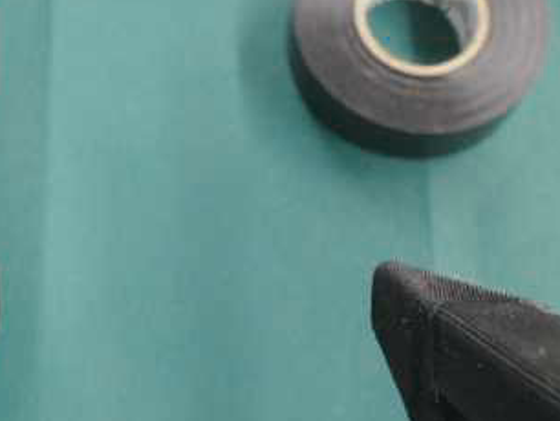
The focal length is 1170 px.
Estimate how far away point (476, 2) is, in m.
0.321
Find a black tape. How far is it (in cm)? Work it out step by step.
Pixel: (387, 108)
Edge pixels: (294, 6), (544, 56)
Size in the image = √((544 - 294)² + (56 - 6)²) = 255 px
True size ≈ 6.9 cm
Distance from the camera = focal length · true size / size in the image = 1170 · 6.9 / 255 = 31.7 cm
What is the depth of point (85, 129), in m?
0.324
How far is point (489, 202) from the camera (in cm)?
32.0
